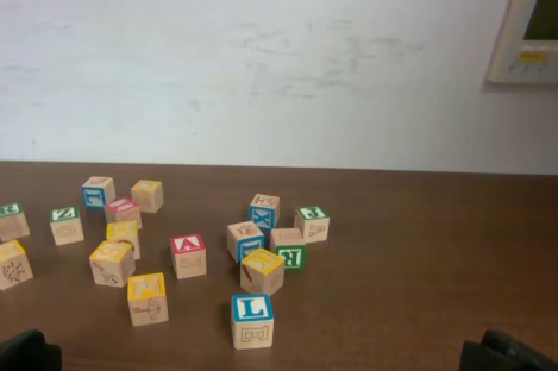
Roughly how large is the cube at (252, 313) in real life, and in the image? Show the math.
Physical size ≈ 4.1 cm
Edge pixels: (251, 295), (254, 347)
Apparent size = sqrt((254 - 251)^2 + (347 - 295)^2) = 52 px
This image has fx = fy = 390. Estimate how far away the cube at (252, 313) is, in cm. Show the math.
Distance = focal length * physical size / apparent size = 390 * 4.1 / 52 = 30.7 cm
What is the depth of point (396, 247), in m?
0.432
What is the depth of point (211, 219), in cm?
48.1
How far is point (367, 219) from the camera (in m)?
0.487
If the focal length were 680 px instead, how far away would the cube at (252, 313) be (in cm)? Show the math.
Distance = focal length * physical size / apparent size = 680 * 4.1 / 52 = 53.6 cm
